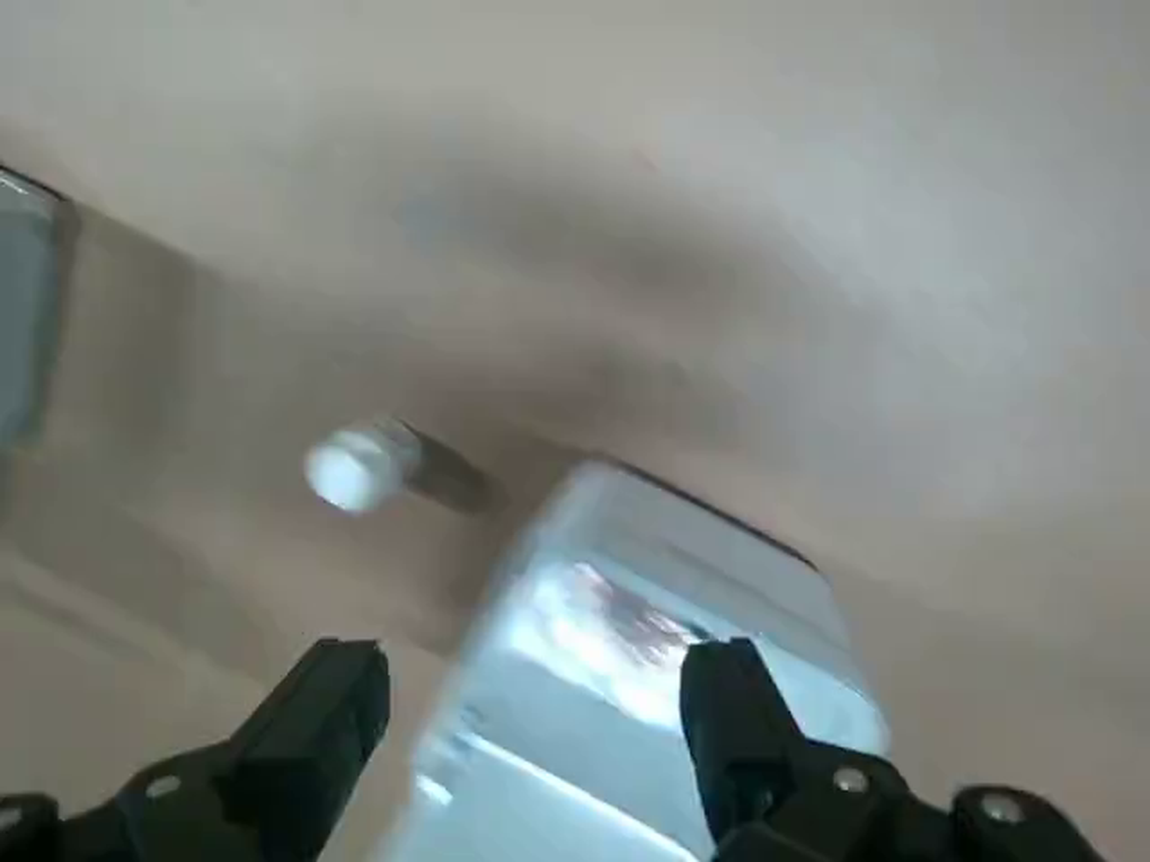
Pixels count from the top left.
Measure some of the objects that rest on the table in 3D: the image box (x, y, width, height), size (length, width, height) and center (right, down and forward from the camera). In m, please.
1. small white cylinder: [305, 418, 115, 96], [0.040, 0.028, 0.059], [-0.105, 0.016, 0.359] m

